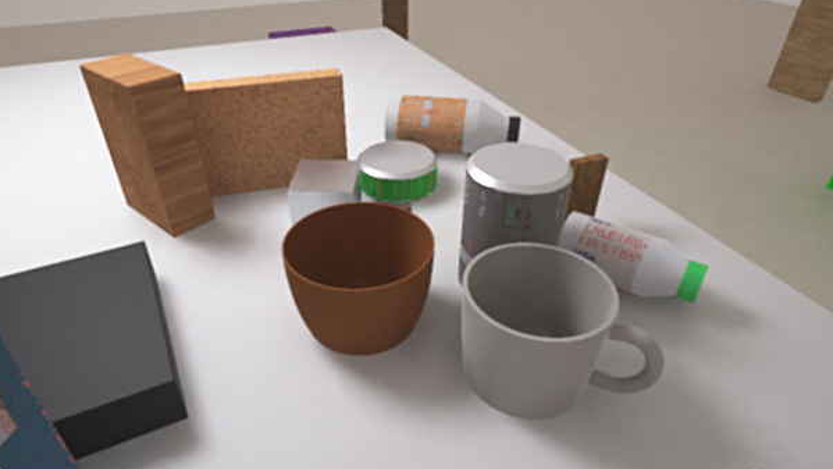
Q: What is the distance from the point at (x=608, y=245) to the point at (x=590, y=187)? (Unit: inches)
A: Approx. 3.4 inches
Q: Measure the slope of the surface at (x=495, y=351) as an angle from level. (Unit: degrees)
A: Approx. 87 deg
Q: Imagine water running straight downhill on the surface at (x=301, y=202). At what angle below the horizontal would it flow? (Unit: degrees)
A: Approx. 90 deg
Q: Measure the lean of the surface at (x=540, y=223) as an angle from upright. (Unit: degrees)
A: Approx. 0 deg
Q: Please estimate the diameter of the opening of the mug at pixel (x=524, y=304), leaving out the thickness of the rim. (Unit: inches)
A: Approx. 3.4 inches
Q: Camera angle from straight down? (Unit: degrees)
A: Approx. 56 deg
